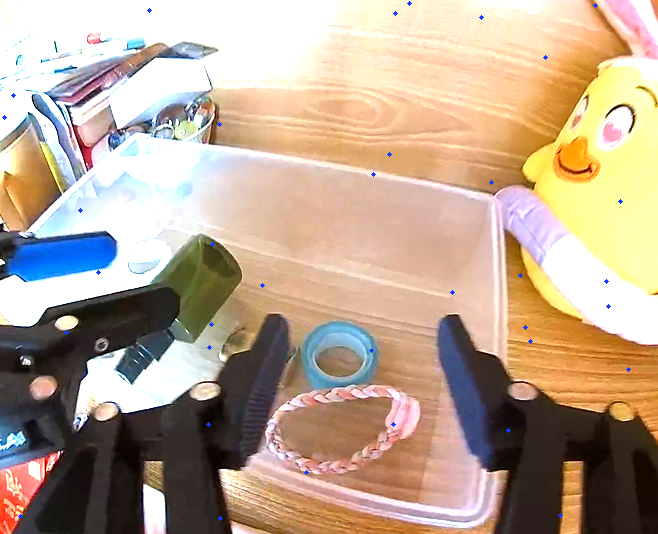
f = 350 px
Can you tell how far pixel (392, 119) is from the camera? Approximately 28.0 cm
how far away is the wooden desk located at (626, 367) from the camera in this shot Approximately 17.2 cm
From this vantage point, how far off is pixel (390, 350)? Approximately 20.0 cm
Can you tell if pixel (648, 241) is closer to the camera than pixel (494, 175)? Yes
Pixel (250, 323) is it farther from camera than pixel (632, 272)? Yes
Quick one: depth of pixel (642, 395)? Approximately 15.5 cm
